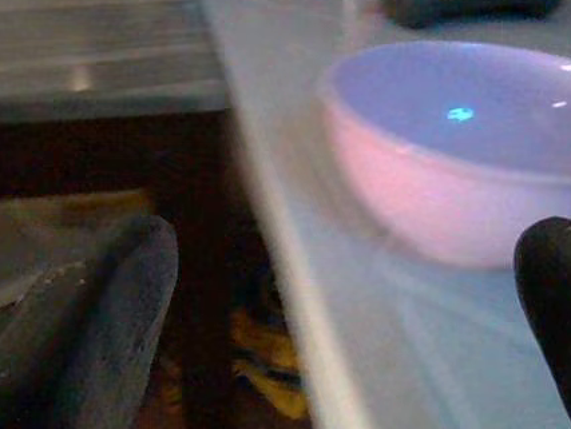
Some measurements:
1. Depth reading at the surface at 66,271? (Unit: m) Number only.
0.073
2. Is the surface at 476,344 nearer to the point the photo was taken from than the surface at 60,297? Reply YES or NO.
NO
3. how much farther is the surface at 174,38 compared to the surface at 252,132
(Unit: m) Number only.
0.160
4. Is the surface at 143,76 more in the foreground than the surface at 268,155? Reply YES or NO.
NO
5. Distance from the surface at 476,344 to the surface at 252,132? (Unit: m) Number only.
0.192
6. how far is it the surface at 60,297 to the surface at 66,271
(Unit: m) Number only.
0.005
